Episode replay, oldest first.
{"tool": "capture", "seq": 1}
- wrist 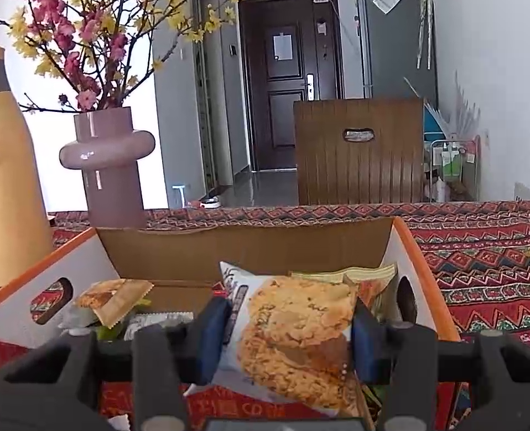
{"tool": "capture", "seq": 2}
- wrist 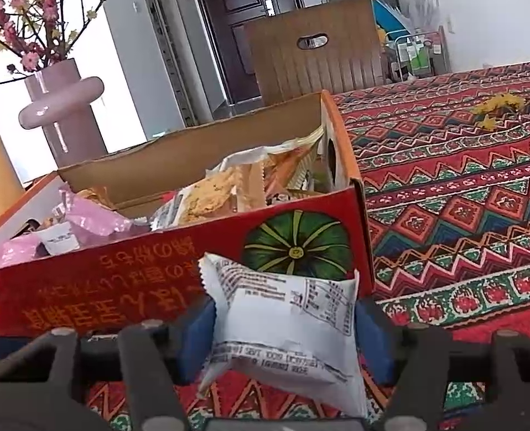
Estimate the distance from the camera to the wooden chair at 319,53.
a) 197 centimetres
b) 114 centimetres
b) 114 centimetres
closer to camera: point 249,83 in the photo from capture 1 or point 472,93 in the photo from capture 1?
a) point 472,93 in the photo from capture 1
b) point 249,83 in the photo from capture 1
a) point 472,93 in the photo from capture 1
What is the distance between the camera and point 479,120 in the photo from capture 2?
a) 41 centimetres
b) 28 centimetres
a) 41 centimetres
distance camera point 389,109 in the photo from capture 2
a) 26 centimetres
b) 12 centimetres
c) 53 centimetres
c) 53 centimetres
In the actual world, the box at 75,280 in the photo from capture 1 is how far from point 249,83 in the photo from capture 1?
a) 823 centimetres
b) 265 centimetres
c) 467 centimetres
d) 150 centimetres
c) 467 centimetres
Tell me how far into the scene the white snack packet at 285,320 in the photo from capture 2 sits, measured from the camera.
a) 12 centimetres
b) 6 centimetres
a) 12 centimetres
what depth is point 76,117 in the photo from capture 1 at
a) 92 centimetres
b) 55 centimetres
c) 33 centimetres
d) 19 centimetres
b) 55 centimetres
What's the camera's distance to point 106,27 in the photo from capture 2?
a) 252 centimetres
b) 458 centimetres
a) 252 centimetres
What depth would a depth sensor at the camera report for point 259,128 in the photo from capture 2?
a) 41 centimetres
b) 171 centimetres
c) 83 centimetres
a) 41 centimetres
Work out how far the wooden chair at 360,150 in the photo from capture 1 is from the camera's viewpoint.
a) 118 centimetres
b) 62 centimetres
a) 118 centimetres
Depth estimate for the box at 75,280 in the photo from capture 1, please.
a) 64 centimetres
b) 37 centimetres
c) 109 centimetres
b) 37 centimetres
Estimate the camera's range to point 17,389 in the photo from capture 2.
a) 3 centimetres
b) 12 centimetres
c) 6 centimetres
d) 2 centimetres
c) 6 centimetres
